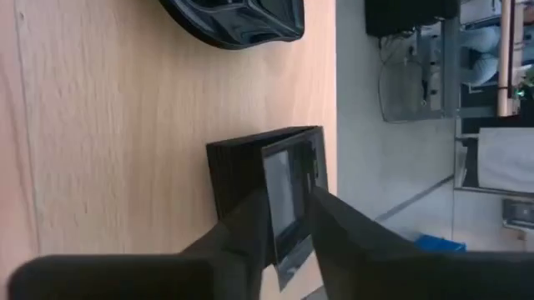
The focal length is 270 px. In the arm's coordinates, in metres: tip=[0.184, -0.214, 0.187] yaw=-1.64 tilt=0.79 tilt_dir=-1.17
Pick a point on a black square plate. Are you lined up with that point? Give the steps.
Black square plate: at (238, 167)
Spot straight below the gripper: (226, 185)
Offset right in the picture ≈ -0.006 m (as if seen from straight overhead; perspective puts the point's pixel right of the landing spot)
Offset up in the picture ≈ 0.012 m
Picture right, in the arm's axes = (cos(yaw), sin(yaw)) = (cos(-1.64), sin(-1.64)) = (-0.069, -0.998)
Picture up, in the arm's axes = (-sin(yaw), cos(yaw)) = (0.998, -0.069)
Move = offset right × picture right + offset up × picture up = -0.006 × (-0.069, -0.998) + 0.012 × (0.998, -0.069) = (0.012, 0.005) m
Target = tip + move = (0.184, -0.214) + (0.012, 0.005) = (0.196, -0.209) m
Distance to move = √(0.012² + 0.005²) = 0.013 m
Lined up (within 0.02 m)? 0.013 < 0.02, so yes
